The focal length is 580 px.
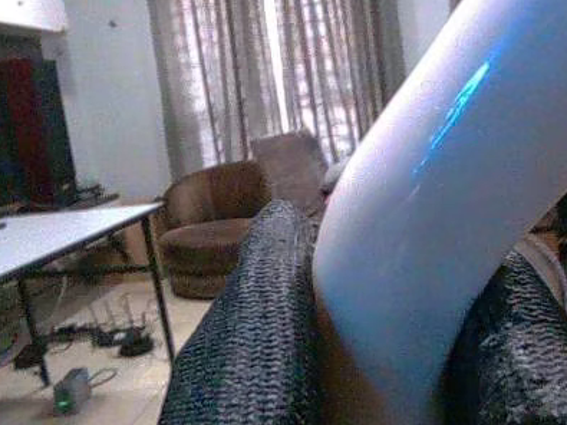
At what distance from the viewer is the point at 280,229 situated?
0.284ft

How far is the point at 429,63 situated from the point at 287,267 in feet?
0.101

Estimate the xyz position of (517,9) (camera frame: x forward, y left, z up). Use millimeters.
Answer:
(61, -25, 22)

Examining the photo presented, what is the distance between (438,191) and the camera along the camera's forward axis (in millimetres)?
64

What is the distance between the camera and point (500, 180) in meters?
0.063

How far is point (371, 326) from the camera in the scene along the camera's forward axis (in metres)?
0.069

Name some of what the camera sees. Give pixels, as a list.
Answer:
- brown armchair [234, 217]

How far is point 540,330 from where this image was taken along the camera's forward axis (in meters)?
0.062

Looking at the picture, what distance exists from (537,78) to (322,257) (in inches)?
1.28

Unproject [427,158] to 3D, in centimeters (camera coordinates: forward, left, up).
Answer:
(6.4, -1.6, 0.6)

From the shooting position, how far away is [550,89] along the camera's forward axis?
0.061 meters

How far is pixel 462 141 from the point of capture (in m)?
0.063

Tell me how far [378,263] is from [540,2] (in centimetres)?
3.4

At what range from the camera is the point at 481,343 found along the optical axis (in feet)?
0.209

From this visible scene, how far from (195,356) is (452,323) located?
0.097 ft
